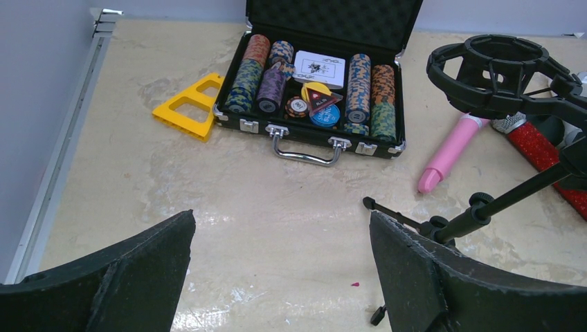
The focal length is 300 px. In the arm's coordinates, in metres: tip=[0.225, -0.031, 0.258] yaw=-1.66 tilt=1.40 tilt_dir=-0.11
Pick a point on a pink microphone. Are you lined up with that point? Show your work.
Pink microphone: at (437, 171)
Going straight down, the gripper lands at: (267, 296)
Error right in the picture ≈ 0.245 m
Error up in the picture ≈ 0.176 m
Picture right, in the arm's axes = (cos(yaw), sin(yaw)) = (cos(-1.66), sin(-1.66)) = (-0.089, -0.996)
Picture up, in the arm's axes = (-sin(yaw), cos(yaw)) = (0.996, -0.089)
Move = error right × picture right + error up × picture up = 0.245 × (-0.089, -0.996) + 0.176 × (0.996, -0.089) = (0.153, -0.260) m
Goal = tip + move = (0.225, -0.031) + (0.153, -0.260) = (0.378, -0.291) m
Length of the move = √(0.153² + (-0.260)²) = 0.302 m
Lined up (within 0.02 m)? 0.302 ≥ 0.02, so no
